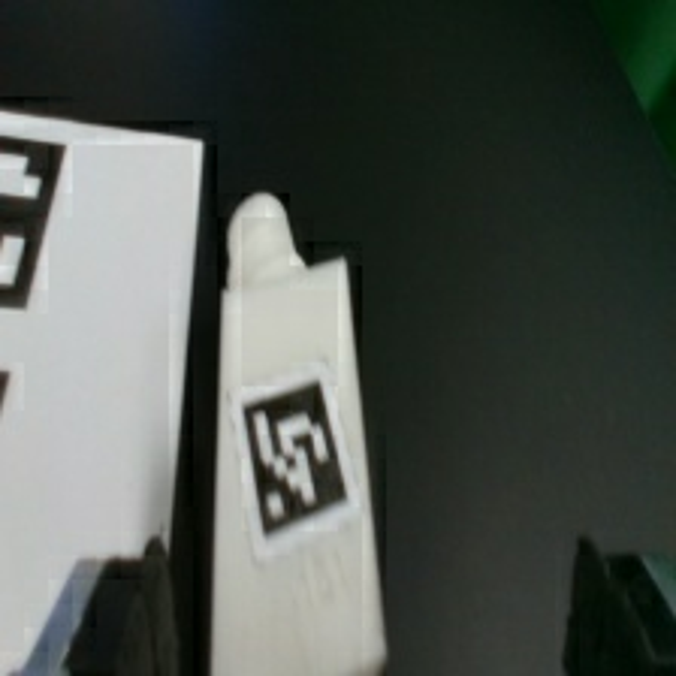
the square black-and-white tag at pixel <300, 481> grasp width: 2.3 cm
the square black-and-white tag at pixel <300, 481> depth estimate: 10.8 cm
